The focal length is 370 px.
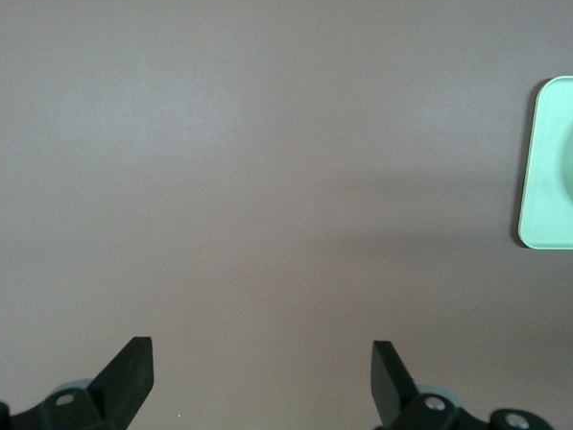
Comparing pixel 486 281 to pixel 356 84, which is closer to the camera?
pixel 356 84

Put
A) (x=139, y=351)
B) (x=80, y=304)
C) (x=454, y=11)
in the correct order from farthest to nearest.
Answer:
(x=80, y=304) > (x=454, y=11) > (x=139, y=351)

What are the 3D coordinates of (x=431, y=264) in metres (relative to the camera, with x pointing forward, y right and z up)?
(0.607, 0.238, -0.081)

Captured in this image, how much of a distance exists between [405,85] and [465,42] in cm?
10.6

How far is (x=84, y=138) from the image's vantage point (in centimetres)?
56.3

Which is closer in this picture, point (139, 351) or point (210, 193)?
point (139, 351)

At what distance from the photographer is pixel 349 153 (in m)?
0.57

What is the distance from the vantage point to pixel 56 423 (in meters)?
0.09

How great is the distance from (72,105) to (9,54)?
4.29 inches

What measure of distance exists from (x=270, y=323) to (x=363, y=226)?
0.22 m

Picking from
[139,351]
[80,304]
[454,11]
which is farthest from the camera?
[80,304]

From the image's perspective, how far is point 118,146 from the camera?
56.6 cm

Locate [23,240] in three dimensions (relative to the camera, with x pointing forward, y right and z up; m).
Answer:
(0.589, -0.421, -0.041)

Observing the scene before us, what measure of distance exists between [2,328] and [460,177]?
79.1 centimetres

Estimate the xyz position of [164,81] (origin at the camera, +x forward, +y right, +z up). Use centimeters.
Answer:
(55.0, -18.0, 19.8)

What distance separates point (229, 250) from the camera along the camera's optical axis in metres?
0.60

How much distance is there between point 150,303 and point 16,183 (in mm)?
278

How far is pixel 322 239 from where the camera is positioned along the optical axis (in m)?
0.60

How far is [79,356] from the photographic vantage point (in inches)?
24.63

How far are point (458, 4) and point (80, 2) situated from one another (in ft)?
1.78

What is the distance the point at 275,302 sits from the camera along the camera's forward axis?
61.4cm

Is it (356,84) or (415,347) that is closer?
(356,84)

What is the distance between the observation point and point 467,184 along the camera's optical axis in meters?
0.58
